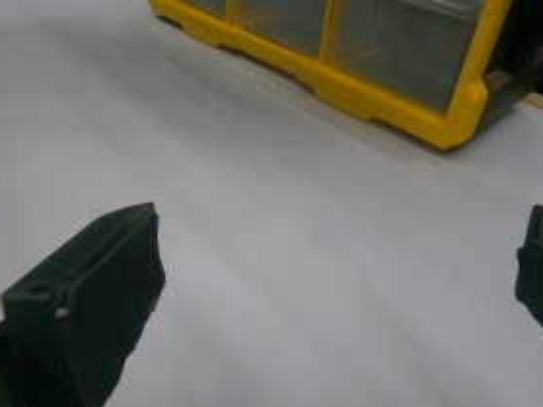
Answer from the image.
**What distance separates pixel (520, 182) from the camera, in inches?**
11.1 in

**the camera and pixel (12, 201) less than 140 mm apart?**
nope

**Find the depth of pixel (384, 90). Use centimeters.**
31.8 cm

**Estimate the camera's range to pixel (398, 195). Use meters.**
0.258 m

